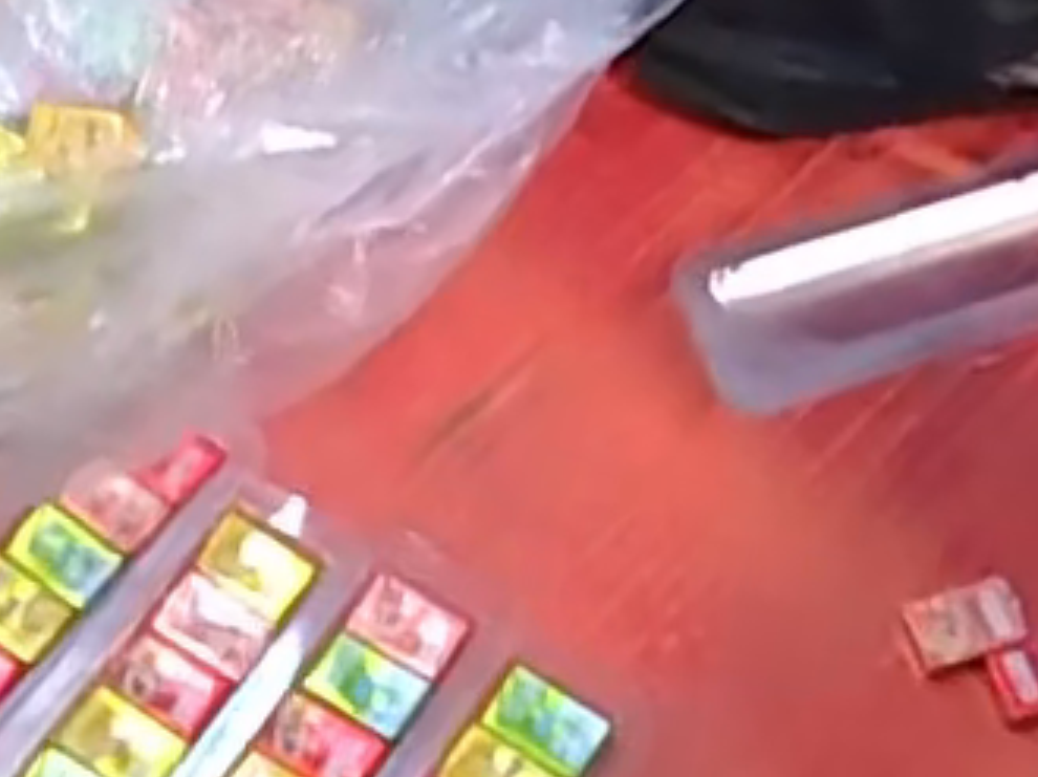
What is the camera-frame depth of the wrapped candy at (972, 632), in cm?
42.2
